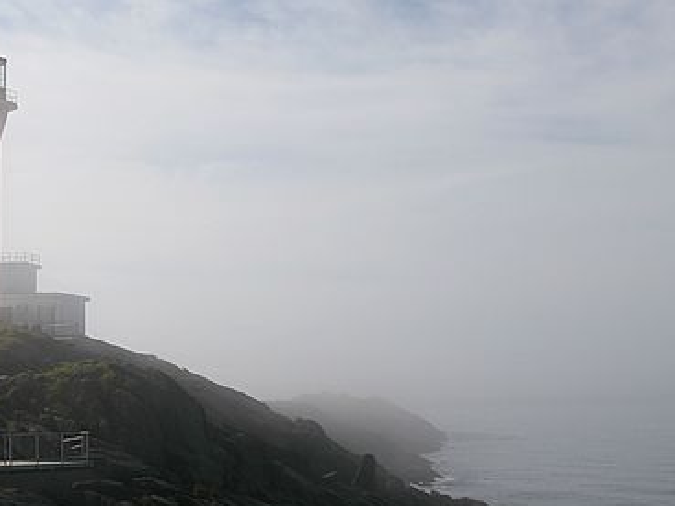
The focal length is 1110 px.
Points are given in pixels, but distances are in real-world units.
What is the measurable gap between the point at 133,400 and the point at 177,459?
9.81 ft

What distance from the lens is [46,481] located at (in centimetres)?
3272

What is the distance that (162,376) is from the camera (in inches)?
1812

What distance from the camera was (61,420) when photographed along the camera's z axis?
131 feet

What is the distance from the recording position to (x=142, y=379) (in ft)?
146

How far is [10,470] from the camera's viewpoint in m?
32.6

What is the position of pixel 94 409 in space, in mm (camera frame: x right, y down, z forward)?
(-9138, 5894, 41080)

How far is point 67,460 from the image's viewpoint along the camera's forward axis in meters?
34.1

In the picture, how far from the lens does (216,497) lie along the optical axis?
3630 centimetres

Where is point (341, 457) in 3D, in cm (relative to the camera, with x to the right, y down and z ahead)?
(23, 1320, 7041)

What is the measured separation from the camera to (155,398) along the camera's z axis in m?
43.6

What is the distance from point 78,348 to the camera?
69.2 m

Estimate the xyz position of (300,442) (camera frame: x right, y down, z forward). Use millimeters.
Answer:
(-2384, 12238, 70404)
